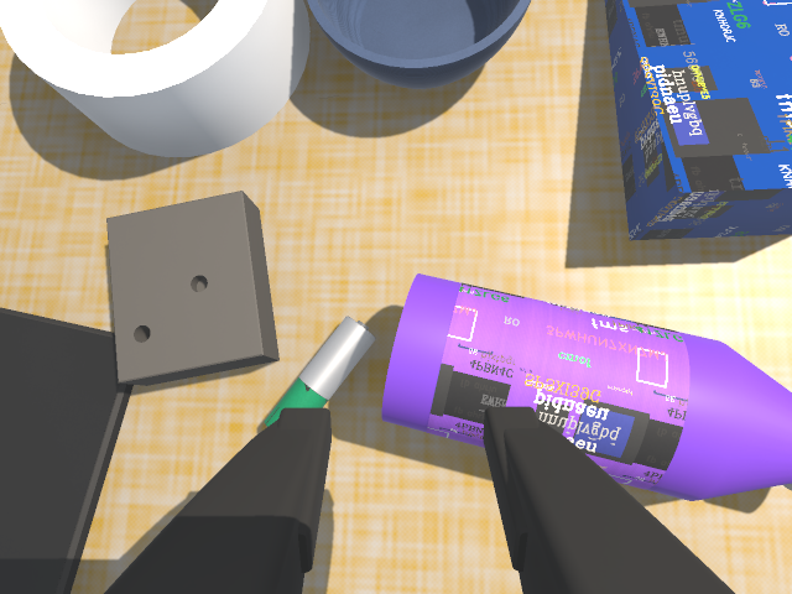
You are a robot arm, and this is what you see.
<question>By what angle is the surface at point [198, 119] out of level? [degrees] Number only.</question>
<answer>90</answer>
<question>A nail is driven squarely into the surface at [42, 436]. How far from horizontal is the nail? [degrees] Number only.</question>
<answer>90</answer>
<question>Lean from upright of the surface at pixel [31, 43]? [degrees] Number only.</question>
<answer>90</answer>
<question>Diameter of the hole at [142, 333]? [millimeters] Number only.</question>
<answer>6</answer>
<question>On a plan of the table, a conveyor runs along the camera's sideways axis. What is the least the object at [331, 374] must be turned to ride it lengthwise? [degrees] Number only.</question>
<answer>52</answer>
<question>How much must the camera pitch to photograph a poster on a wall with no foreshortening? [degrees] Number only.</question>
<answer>77</answer>
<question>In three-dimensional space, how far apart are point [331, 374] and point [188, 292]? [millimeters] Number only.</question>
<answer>61</answer>
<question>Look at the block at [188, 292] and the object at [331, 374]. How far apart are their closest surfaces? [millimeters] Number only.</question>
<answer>12</answer>
